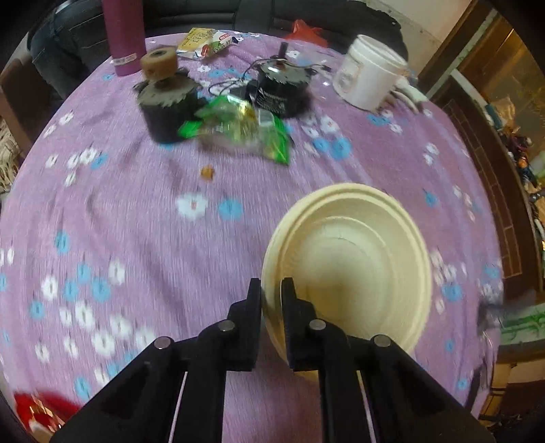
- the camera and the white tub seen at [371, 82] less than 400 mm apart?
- yep
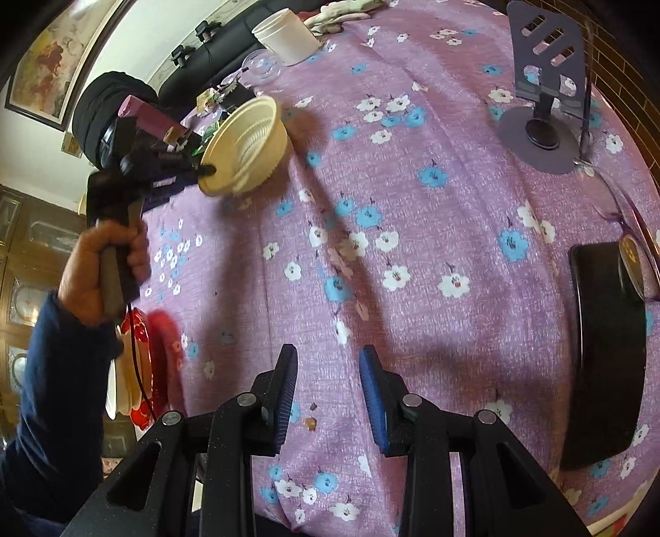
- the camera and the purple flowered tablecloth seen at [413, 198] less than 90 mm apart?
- nope
